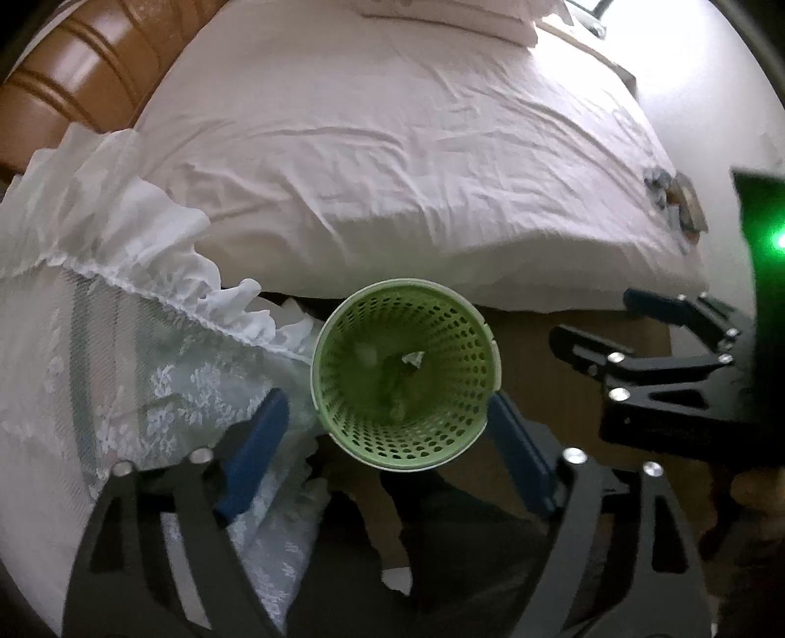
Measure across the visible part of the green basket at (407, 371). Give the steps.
Real size: about 26.6 cm
Edges: (370, 464), (437, 284)
Size in the image = sqrt((437 - 370)^2 + (464 - 284)^2) = 192 px
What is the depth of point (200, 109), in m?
0.449
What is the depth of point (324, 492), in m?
0.657
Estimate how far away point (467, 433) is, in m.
0.406
